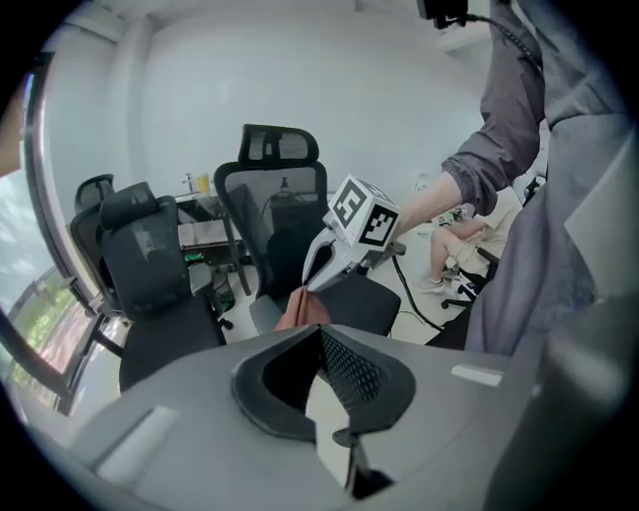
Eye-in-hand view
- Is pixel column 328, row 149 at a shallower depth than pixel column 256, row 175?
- no
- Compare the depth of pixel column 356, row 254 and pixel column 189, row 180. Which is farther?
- pixel column 189, row 180
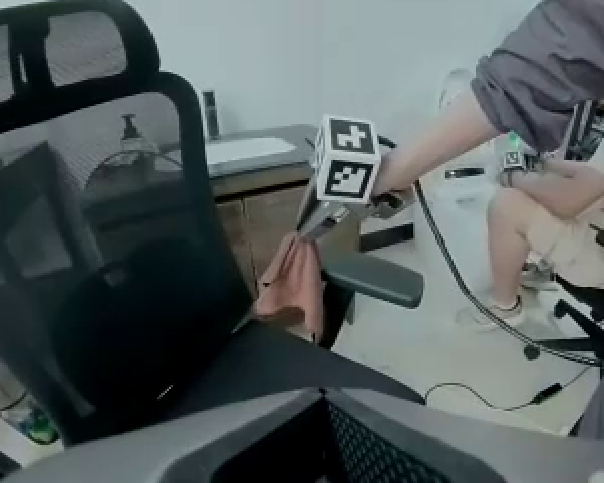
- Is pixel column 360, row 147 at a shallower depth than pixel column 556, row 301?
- yes
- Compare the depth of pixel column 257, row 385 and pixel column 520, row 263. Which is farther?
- pixel column 520, row 263
